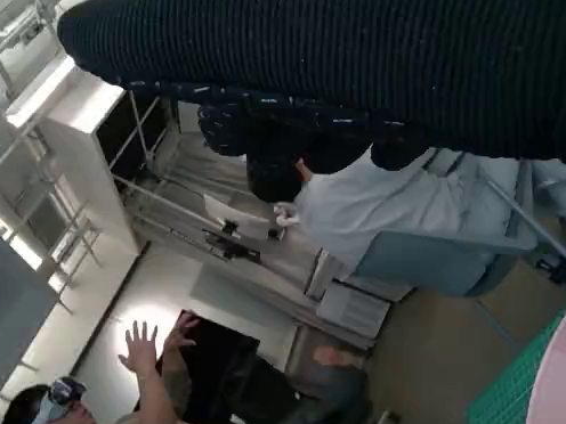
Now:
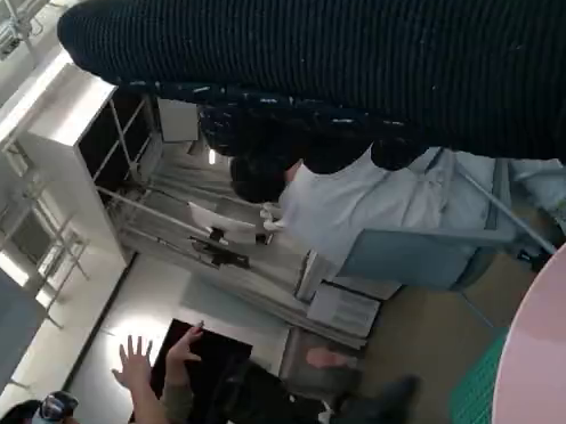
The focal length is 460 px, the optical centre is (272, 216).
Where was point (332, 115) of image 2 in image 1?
on the gripper
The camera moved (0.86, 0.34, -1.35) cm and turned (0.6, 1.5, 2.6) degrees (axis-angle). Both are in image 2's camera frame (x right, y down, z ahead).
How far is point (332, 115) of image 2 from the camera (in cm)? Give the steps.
In image 1: it moves with the camera, so can't triangulate
Depth by eye ≈ 7.8 cm
